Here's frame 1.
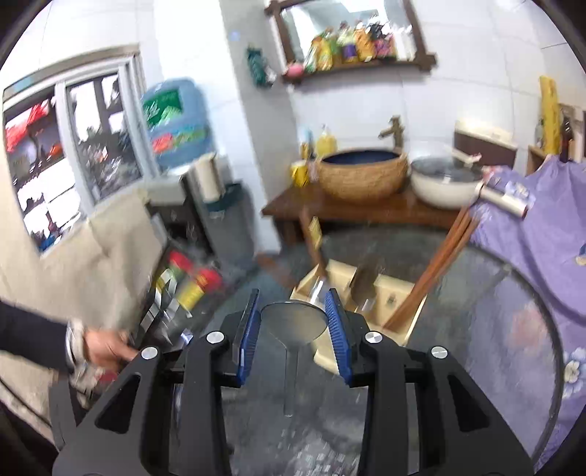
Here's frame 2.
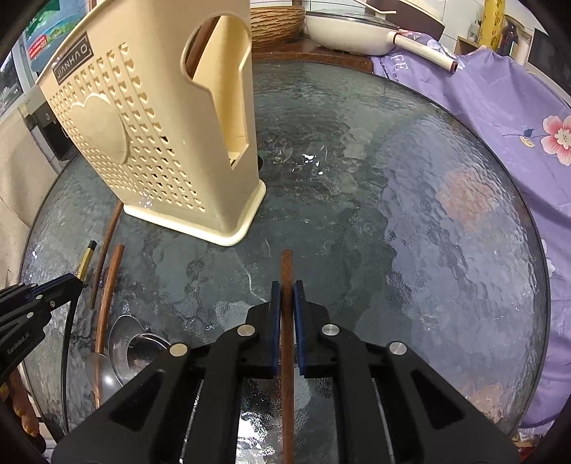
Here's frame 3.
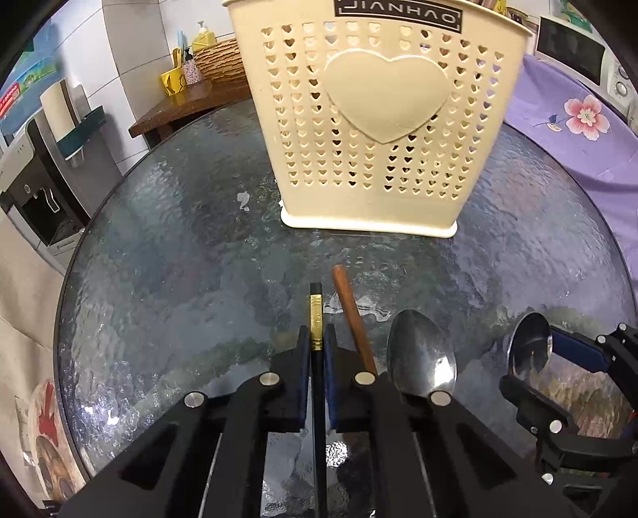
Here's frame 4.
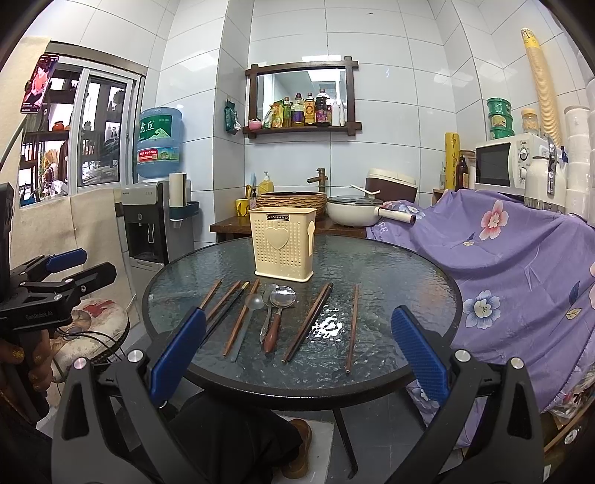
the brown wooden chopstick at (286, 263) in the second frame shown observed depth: 13.8 cm
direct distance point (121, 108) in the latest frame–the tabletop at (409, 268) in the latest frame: 165.0 cm
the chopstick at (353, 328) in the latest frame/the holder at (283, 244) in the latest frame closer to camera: the chopstick
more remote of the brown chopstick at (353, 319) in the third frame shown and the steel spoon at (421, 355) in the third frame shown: the brown chopstick
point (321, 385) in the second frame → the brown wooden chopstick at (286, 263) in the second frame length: 8.0 cm
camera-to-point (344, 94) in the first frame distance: 94.8 cm
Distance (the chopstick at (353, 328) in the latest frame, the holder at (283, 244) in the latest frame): 24.6 cm
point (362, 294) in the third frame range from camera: 14.6 cm
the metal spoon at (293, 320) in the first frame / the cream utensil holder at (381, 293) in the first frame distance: 17.1 cm
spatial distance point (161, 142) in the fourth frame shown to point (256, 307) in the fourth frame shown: 105.3 cm
